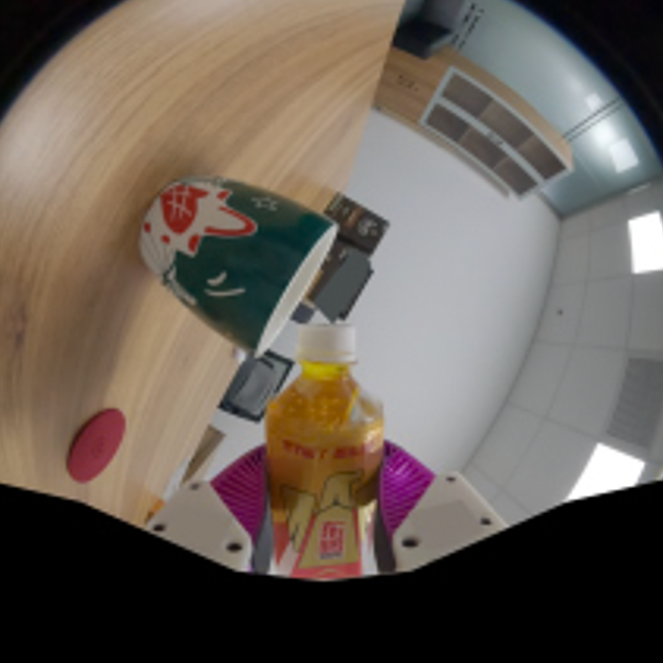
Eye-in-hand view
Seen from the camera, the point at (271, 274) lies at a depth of 10.9cm.
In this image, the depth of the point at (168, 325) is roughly 21.7cm.
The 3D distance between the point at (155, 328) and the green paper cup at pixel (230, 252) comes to 13.9cm.
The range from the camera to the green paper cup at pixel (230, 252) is 11.0cm.
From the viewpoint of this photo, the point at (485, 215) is 184.7cm away.
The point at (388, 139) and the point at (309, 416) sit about 233.4cm from each other.
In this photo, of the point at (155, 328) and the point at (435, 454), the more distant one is the point at (435, 454).
